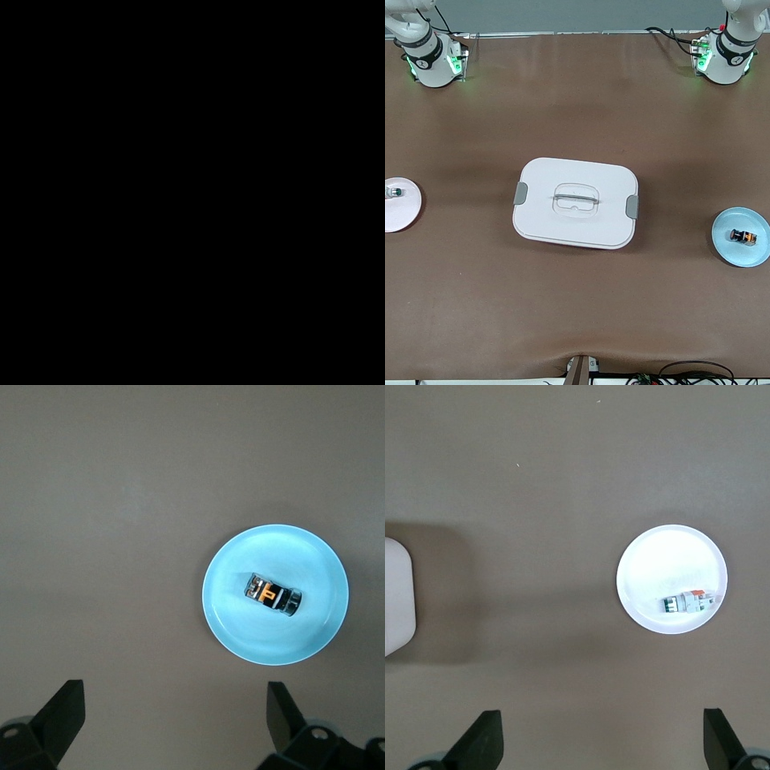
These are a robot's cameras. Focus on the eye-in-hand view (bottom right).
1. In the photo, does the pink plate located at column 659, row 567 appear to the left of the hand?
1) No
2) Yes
1)
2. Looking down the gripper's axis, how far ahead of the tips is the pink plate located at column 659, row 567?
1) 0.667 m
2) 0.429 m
2)
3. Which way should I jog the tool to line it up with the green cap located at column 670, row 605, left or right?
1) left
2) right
2)
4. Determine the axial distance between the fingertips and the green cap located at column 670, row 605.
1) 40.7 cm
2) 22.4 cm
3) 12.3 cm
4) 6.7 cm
1)
